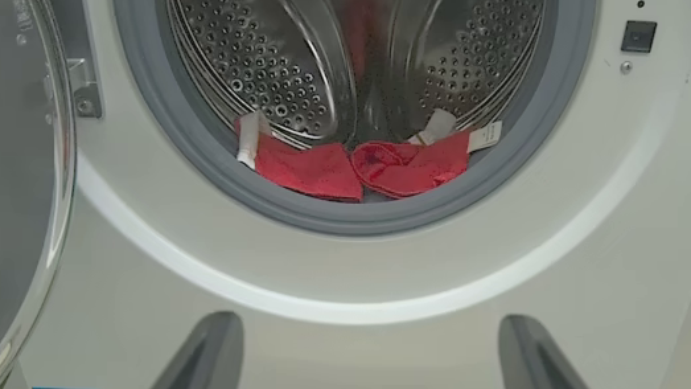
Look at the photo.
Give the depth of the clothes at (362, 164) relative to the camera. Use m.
around 0.538 m
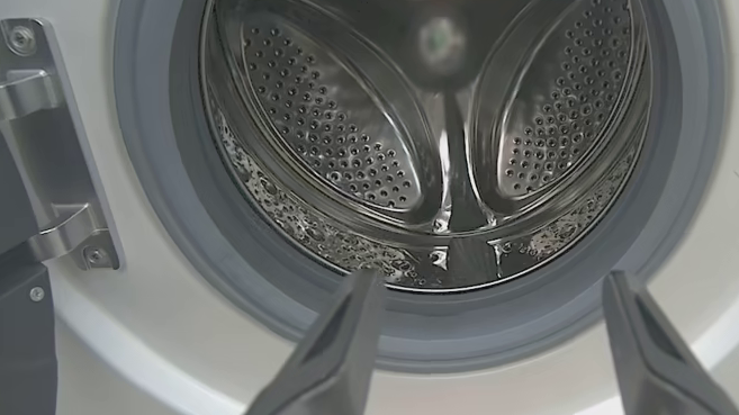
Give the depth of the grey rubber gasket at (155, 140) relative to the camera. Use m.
around 0.303 m
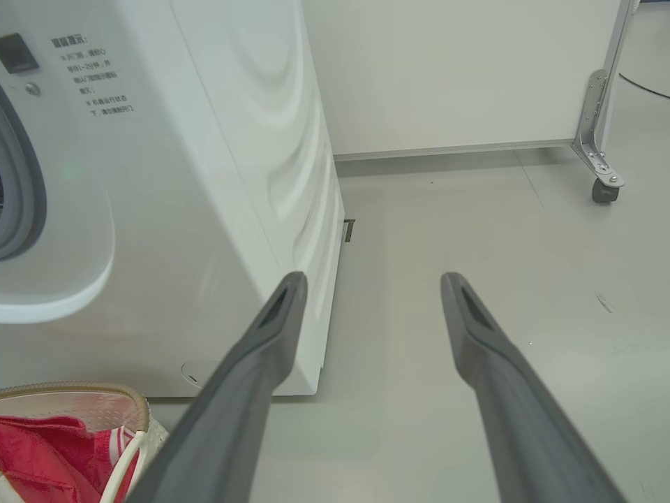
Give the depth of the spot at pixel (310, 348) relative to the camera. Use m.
around 0.448 m
